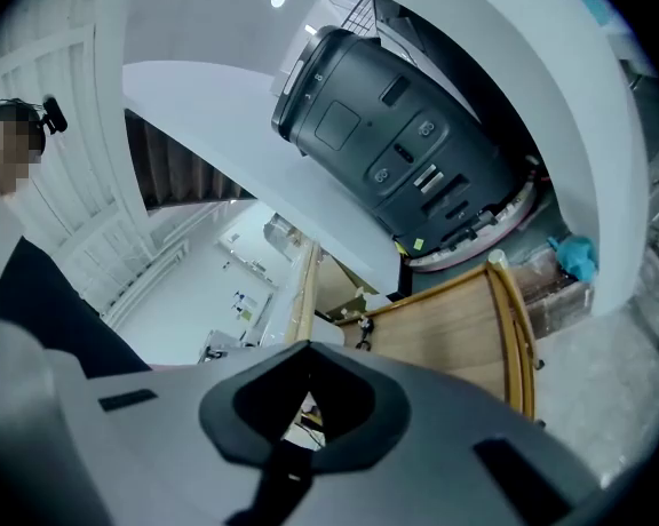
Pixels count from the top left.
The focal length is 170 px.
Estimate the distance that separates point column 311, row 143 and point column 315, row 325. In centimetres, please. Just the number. 68.1
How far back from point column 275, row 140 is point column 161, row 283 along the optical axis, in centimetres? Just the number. 116.5
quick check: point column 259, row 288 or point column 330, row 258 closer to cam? point column 330, row 258
